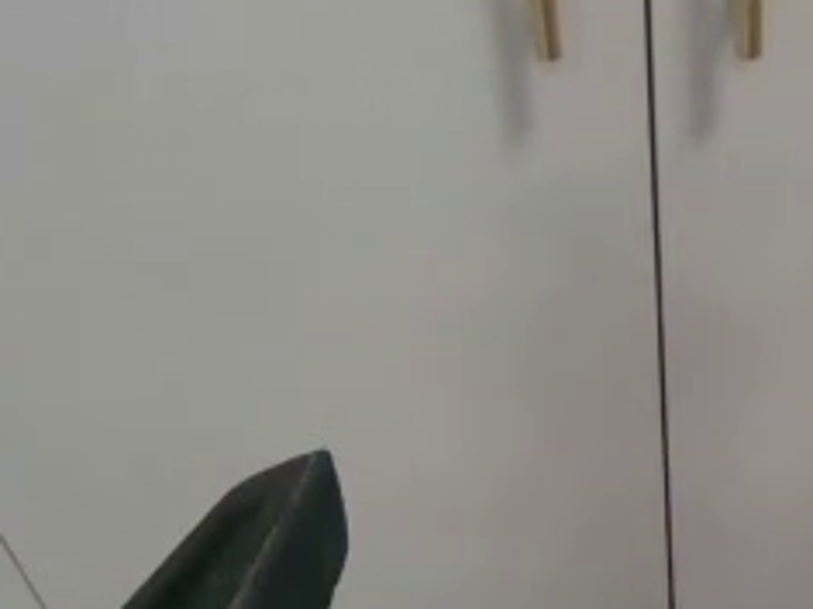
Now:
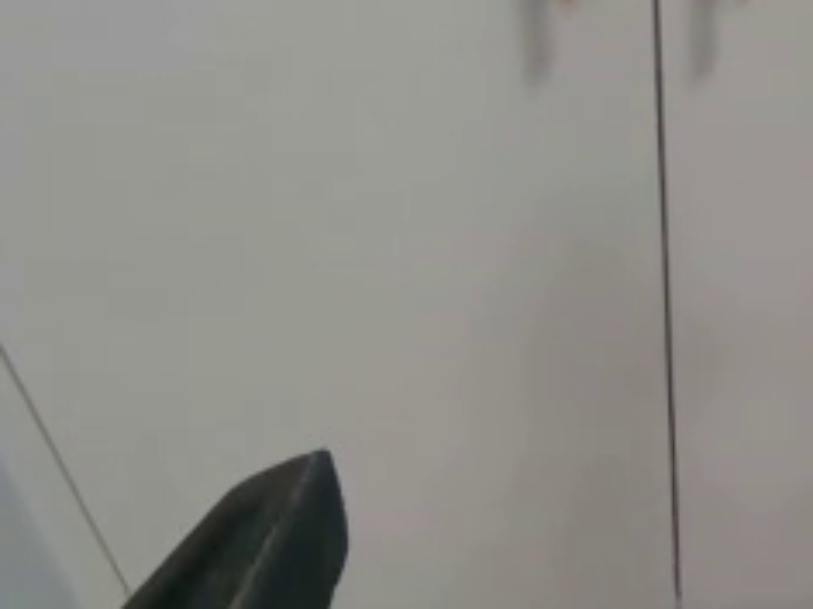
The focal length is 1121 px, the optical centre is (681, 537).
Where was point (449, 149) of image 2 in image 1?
[420, 217]
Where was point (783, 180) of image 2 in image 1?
[791, 249]
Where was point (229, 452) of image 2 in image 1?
[186, 532]
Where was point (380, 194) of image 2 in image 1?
[344, 265]
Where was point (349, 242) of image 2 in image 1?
[311, 316]
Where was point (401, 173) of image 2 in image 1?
[367, 243]
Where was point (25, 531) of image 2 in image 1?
out of view
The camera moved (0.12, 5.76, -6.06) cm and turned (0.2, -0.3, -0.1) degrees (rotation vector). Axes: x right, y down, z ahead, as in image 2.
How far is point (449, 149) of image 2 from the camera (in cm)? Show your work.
Match in image 1: (420, 217)
Lens distortion: small
With the camera's turn undone = (420, 217) rotated by (-0.2, 0.3, 0.1) degrees = (427, 221)
Parallax in y = 221 - 149 = 72 px
Pixels from centre = 221 - 537 = -316 px
Depth = (focal length * move down - pixels from centre * move ahead) / parallax = (1121 * 5.76 - (-316) * (-6.06)) / 72 = (6456.96 - 1914.96) / 72 = 4542 / 72 = 63.1 cm
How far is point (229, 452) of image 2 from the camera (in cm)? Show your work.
Match in image 1: (186, 532)
Lens distortion: small
With the camera's turn undone = (186, 532) rotated by (-0.2, 0.3, 0.1) degrees = (193, 535)
Parallax in y = 535 - 452 = 83 px
Pixels from centre = 535 - 537 = -2 px
Depth = (focal length * move down - pixels from centre * move ahead) / parallax = (1121 * 5.76 - (-2) * (-6.06)) / 83 = (6456.96 - 12.12) / 83 = 6444.84 / 83 = 77.6 cm
